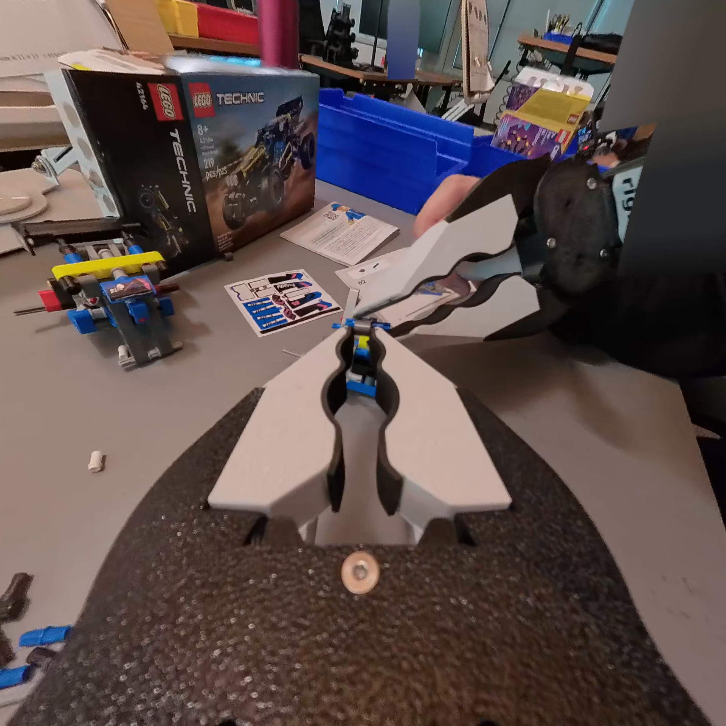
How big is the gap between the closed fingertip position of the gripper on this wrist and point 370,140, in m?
0.427

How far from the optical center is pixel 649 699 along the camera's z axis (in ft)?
0.134

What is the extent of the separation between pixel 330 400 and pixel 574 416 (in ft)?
0.775

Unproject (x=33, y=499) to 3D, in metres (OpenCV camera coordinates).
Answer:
(-0.162, 0.067, 0.149)

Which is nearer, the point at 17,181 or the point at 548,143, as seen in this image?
the point at 17,181

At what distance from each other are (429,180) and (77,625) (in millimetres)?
516

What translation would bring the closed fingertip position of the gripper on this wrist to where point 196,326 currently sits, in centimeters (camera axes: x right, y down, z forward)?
(-13.4, -1.5, 9.4)

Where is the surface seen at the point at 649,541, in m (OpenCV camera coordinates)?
(0.175, 0.109, 0.186)

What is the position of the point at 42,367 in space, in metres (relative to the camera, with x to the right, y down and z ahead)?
(-0.209, 0.003, 0.199)

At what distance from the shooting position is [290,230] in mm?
377

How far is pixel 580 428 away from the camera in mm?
239

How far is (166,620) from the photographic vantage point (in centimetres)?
4.5

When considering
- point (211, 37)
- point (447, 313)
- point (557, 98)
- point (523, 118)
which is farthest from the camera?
point (211, 37)

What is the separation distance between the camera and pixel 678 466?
0.229 meters

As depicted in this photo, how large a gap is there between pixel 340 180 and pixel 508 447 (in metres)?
0.546

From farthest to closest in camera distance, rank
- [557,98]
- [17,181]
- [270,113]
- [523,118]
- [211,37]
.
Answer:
[211,37], [523,118], [557,98], [17,181], [270,113]

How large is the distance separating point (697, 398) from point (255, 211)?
0.528 metres

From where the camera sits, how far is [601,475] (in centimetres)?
21.3

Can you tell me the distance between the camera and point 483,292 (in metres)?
0.172

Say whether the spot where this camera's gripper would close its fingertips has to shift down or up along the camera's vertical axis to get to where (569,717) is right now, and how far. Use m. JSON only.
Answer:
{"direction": "down", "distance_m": 0.057}

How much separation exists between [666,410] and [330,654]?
1.169 ft

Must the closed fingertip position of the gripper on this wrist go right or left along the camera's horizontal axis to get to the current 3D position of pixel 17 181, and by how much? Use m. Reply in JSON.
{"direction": "left", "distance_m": 0.388}

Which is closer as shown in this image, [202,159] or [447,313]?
[447,313]

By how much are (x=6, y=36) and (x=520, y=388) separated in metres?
0.454

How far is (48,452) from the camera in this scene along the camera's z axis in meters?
0.165

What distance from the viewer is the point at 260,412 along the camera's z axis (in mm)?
87

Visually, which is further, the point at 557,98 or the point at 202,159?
the point at 557,98
